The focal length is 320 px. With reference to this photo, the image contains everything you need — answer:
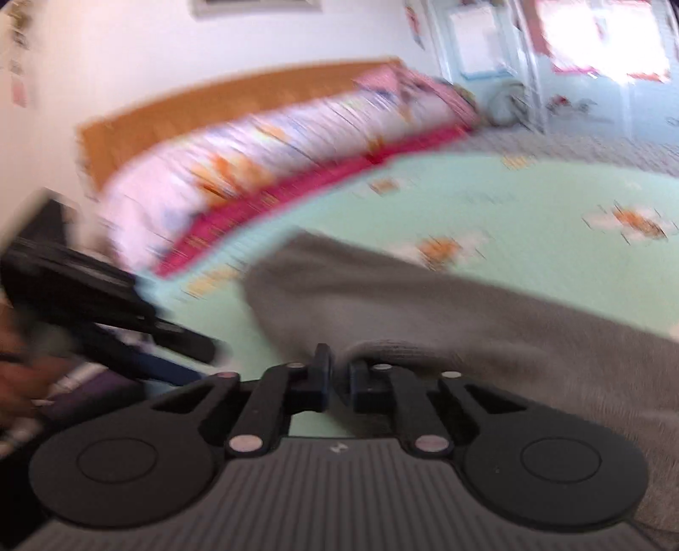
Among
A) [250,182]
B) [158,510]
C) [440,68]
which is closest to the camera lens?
[158,510]

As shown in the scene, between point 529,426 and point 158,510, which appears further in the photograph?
point 529,426

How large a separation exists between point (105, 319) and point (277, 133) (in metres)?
0.737

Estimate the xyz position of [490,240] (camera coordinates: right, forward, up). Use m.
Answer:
(0.206, 0.400, 0.051)

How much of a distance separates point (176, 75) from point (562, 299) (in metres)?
1.404

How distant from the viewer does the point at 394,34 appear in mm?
1582

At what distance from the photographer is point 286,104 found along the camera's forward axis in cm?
118.0

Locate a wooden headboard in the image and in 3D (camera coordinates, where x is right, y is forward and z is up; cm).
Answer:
(212,102), at (-48.9, 99.7, 66.8)

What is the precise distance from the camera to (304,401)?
90mm

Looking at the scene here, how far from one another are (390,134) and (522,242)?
2.496 ft

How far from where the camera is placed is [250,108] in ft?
3.579

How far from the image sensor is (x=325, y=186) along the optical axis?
2.780 feet

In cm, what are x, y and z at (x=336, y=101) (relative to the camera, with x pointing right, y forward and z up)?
(-1.7, 94.1, 58.8)

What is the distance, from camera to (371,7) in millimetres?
1431

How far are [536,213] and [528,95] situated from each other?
1.986m

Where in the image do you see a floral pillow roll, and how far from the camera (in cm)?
(276,157), 74.2 cm

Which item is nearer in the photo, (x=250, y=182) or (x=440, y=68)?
(x=250, y=182)

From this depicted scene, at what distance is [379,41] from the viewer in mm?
1524

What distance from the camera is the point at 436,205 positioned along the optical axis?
1.862 feet
